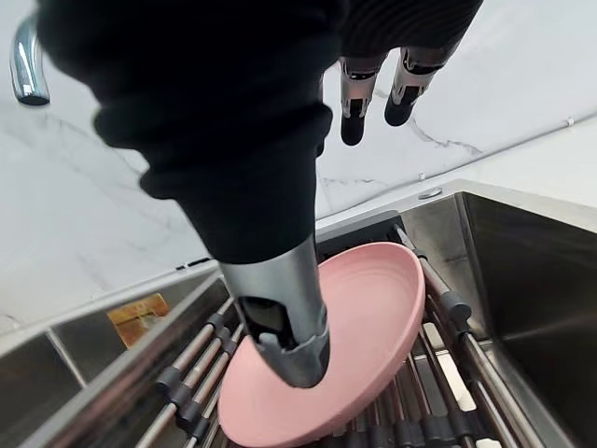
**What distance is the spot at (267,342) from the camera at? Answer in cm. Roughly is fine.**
9 cm

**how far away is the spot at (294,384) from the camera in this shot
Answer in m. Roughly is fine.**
0.10 m

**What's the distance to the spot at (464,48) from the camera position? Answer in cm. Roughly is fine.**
43 cm

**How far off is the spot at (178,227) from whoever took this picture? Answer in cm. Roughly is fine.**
55 cm

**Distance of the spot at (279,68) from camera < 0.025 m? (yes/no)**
no

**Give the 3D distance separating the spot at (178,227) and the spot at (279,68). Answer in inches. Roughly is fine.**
21 in

